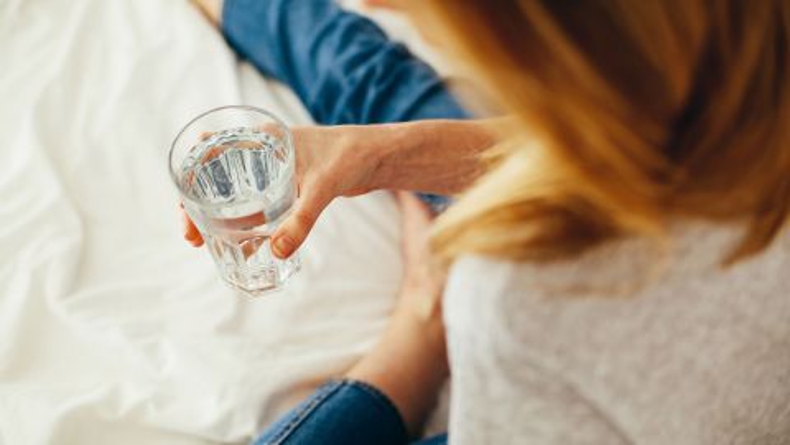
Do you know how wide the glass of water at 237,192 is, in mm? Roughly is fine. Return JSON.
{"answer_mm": 75}
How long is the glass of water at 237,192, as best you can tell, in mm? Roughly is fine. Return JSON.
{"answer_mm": 125}
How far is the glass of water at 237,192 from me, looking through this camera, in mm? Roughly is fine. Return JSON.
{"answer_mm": 808}
